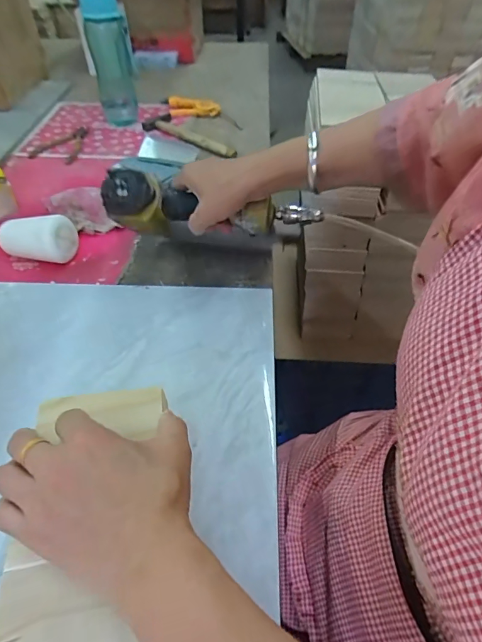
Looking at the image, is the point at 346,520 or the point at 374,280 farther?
the point at 374,280

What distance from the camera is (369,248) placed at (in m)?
0.67

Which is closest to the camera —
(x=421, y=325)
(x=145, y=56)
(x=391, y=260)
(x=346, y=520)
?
(x=421, y=325)

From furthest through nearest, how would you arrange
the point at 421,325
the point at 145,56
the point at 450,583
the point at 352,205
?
the point at 145,56 > the point at 352,205 > the point at 421,325 > the point at 450,583

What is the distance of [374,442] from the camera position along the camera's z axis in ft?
1.30

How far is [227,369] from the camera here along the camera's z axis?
0.45 m

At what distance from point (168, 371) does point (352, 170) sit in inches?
11.06

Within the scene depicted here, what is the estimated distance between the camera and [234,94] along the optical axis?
1.18 meters

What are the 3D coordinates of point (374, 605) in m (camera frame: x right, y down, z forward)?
(0.100, 0.214, 0.300)

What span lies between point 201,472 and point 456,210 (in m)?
0.29

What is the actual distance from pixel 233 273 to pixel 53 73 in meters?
0.98

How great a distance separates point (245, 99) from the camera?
3.905 feet

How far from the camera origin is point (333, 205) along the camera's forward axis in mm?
604

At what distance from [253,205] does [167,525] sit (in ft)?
1.14

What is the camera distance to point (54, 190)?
0.73m

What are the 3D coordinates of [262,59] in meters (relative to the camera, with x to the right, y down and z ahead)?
(0.069, -0.828, 1.300)

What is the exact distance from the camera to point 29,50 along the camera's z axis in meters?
1.03

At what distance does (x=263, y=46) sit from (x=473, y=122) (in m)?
1.32

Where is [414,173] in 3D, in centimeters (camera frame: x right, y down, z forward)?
(16.1, -13.7, 37.5)

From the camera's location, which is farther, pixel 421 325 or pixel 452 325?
pixel 421 325

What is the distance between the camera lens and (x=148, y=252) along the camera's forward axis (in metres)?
0.62

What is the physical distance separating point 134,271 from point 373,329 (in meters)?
0.47

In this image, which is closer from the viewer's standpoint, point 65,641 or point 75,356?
point 65,641
